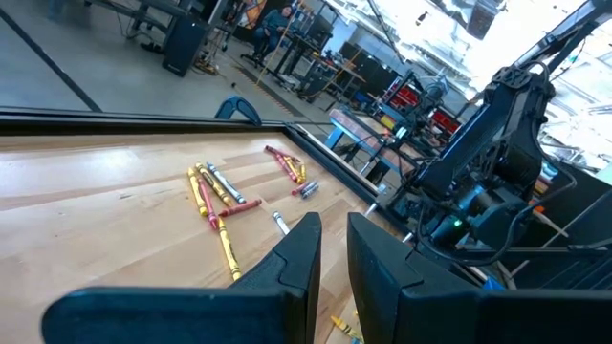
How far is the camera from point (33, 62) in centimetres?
198.1

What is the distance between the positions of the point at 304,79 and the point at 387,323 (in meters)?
4.699

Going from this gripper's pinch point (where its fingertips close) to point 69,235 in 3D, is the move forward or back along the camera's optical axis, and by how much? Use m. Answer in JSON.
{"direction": "forward", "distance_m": 0.147}

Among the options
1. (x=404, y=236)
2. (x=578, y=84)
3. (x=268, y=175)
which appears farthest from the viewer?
(x=578, y=84)

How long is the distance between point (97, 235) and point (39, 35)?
9.611ft

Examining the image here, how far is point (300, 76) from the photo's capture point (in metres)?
4.630

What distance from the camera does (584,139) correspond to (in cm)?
390.6

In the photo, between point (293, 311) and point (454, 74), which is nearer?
point (293, 311)

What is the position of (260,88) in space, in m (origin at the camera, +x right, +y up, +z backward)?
(-0.646, 1.172, -4.208)

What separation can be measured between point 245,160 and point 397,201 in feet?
1.290

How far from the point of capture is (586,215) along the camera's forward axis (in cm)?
356.1

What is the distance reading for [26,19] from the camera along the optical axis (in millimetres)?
2379

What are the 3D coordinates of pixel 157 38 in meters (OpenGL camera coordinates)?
(-1.743, 1.572, -3.550)

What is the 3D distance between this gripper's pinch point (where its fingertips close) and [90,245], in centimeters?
24.9

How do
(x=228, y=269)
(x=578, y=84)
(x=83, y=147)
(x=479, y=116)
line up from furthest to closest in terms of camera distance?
(x=578, y=84), (x=479, y=116), (x=83, y=147), (x=228, y=269)

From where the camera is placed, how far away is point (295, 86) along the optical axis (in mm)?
4603

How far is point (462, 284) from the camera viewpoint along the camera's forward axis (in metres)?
0.059

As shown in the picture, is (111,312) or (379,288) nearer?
(111,312)

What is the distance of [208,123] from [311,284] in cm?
55.1

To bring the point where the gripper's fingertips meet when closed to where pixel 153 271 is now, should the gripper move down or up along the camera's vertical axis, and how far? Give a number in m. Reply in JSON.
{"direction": "down", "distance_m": 0.068}

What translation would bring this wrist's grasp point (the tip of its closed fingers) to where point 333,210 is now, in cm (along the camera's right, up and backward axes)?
(4.0, -5.3, -50.5)

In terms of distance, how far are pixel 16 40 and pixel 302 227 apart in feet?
9.651

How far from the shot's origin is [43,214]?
0.847 feet

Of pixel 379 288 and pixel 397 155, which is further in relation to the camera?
pixel 397 155

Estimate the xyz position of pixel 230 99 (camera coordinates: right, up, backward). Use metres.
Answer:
(-0.173, 0.168, -0.694)

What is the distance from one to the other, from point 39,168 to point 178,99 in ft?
9.001

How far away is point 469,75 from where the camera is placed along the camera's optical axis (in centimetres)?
424.5
